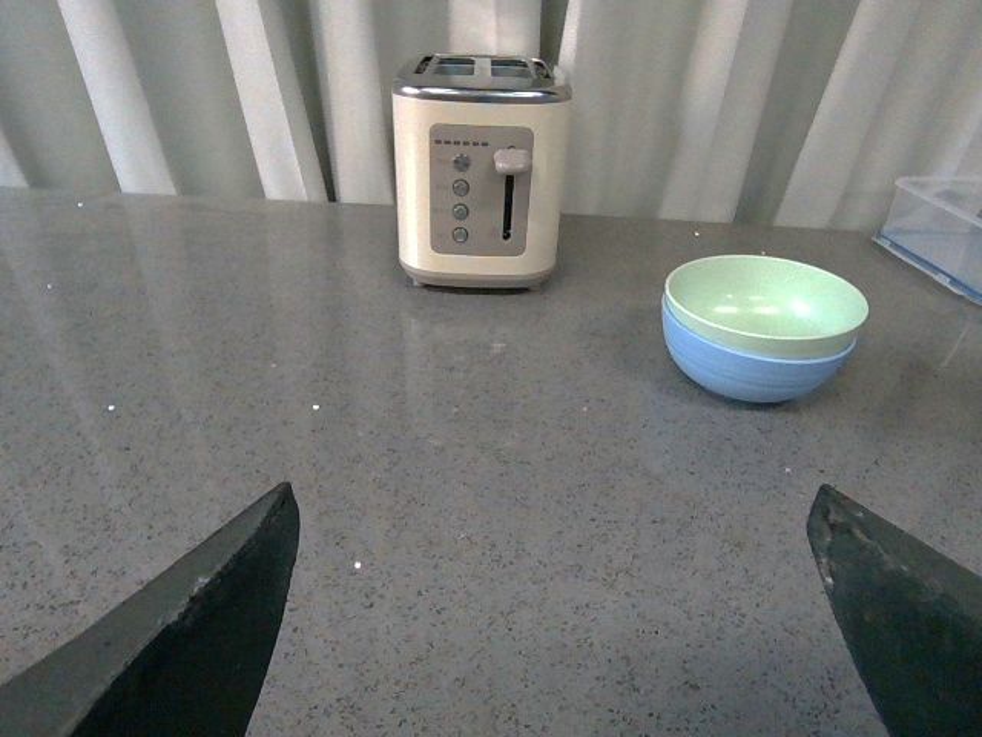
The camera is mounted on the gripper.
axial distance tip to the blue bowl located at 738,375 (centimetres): 28.2
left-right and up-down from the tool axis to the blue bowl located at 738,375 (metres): 0.160 to the right; 0.137 down
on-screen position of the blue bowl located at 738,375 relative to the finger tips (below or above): above
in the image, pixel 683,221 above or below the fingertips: above
